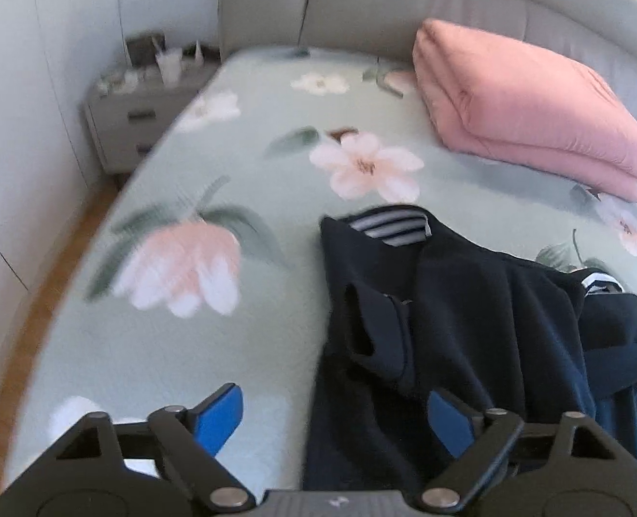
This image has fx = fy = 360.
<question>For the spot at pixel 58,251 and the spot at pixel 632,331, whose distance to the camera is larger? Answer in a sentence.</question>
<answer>From the camera's viewpoint, the farther of the spot at pixel 58,251 and the spot at pixel 632,331 is the spot at pixel 58,251.</answer>
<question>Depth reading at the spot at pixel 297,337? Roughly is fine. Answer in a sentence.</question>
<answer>From the viewpoint of this photo, the spot at pixel 297,337 is 39cm away.</answer>
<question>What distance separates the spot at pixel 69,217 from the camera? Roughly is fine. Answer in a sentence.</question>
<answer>The range from the camera to the spot at pixel 69,217 is 116cm.</answer>
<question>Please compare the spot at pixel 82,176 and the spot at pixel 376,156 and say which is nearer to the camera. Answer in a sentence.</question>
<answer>The nearer to the camera, of the spot at pixel 82,176 and the spot at pixel 376,156, is the spot at pixel 376,156.</answer>
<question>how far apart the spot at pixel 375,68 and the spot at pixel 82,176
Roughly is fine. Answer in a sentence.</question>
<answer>The spot at pixel 375,68 and the spot at pixel 82,176 are 112cm apart.</answer>
